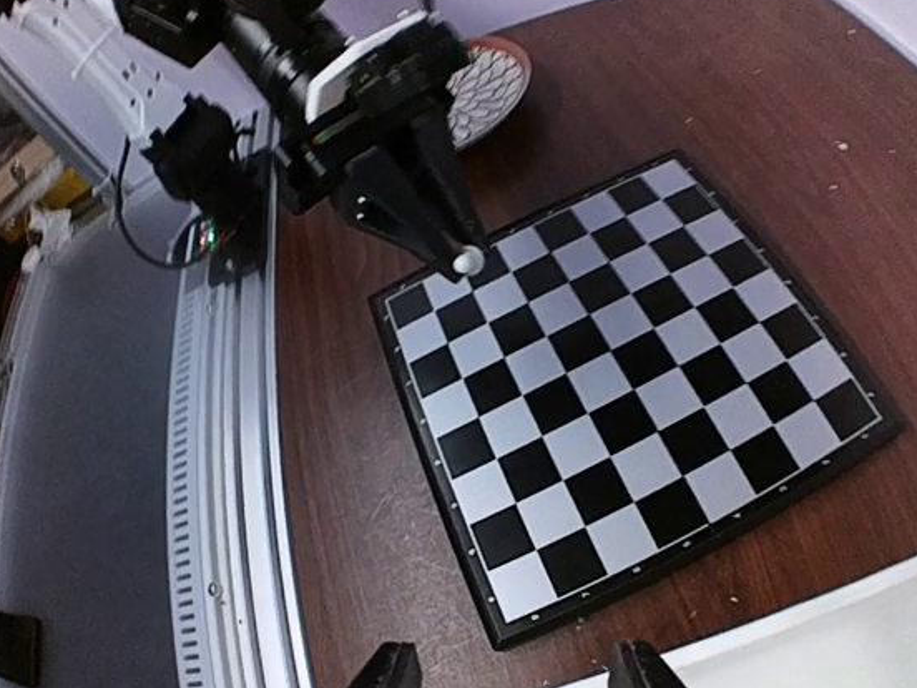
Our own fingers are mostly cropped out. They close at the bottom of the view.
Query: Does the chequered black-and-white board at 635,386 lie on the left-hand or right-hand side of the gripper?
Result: Right.
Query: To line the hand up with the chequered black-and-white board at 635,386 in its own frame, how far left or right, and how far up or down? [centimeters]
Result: Right by 7.8 centimeters, down by 6.0 centimeters.
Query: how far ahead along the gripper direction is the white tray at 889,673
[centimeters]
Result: 8.6 centimeters.
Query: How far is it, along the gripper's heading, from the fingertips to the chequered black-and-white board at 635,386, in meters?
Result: 0.249 meters.
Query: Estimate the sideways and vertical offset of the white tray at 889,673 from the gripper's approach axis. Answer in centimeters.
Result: Right by 21.8 centimeters, down by 16.7 centimeters.
